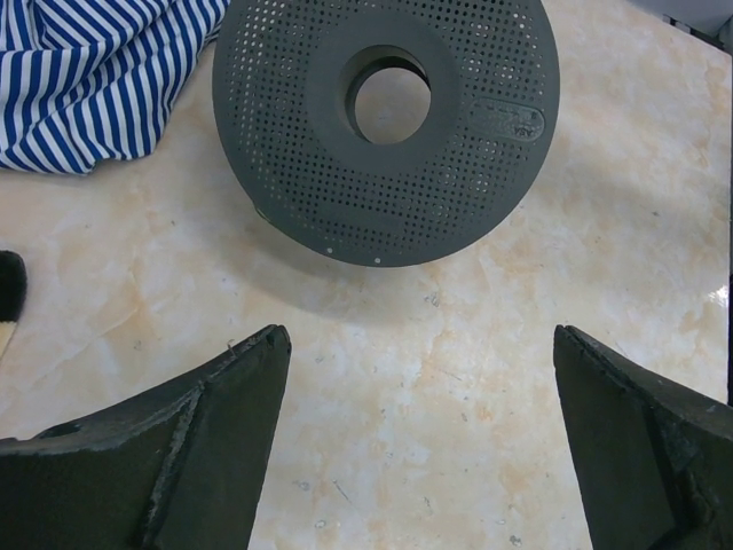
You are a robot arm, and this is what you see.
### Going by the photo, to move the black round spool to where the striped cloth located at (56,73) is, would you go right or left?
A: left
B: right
A

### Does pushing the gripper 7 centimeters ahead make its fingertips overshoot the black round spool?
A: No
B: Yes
A

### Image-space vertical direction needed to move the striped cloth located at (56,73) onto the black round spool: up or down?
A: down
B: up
A

